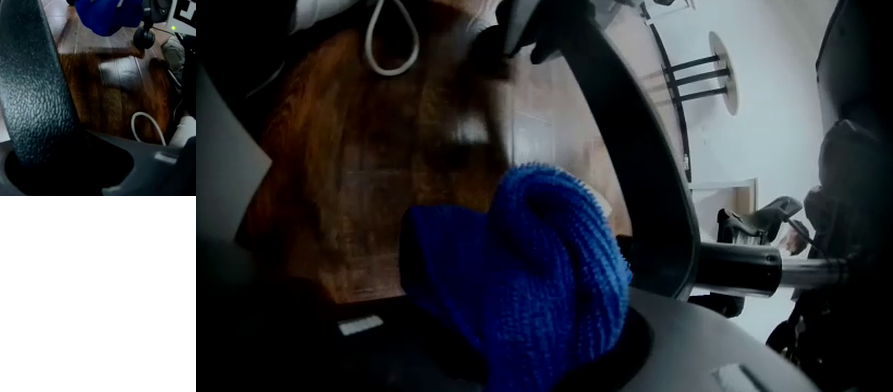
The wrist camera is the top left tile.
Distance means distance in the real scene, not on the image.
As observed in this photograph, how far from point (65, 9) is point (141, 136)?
0.50m

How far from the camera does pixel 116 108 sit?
0.555 feet

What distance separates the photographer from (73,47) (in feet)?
0.61

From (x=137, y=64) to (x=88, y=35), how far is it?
15.7cm

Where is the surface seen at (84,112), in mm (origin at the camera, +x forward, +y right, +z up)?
(147, -21, -24)

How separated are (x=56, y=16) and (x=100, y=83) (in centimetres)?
30.9

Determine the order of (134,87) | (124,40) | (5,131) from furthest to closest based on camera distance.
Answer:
(124,40) > (134,87) > (5,131)

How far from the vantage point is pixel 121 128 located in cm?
16.0

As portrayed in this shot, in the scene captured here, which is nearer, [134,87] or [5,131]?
[5,131]

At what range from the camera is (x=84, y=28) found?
0.740ft

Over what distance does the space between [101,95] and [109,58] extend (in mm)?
103

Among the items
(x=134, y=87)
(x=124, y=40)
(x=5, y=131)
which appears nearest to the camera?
(x=5, y=131)

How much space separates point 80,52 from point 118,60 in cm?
9.3

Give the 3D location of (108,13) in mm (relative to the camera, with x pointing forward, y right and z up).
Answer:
(87, 22, 105)

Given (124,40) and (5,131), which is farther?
(124,40)

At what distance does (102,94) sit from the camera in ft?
0.55

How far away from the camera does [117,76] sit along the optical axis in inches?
7.66

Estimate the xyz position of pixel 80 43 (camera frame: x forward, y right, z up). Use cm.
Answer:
(19.7, -3.8, 14.1)

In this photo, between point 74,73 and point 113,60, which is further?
point 113,60

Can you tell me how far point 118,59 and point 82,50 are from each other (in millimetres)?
93

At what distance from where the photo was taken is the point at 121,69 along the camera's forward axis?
0.673ft

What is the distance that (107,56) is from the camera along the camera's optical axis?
206 mm

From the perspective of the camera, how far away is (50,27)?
0.19m
